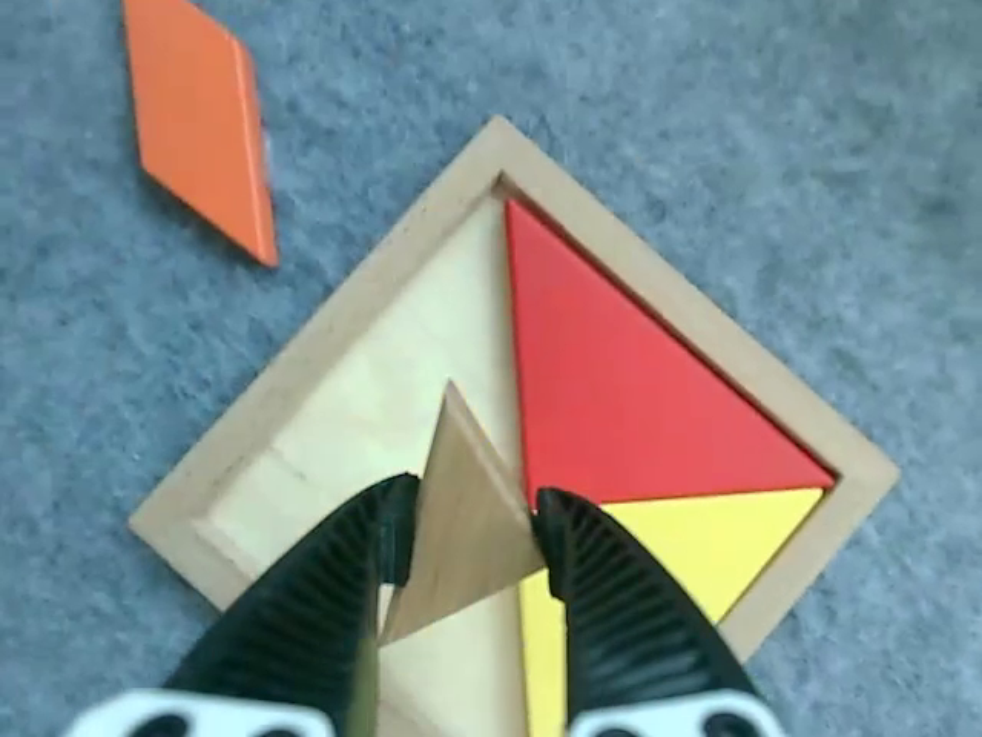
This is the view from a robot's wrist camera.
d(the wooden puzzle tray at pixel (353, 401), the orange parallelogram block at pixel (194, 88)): 7.6 cm
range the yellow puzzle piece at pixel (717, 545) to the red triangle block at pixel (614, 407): 3.7 cm
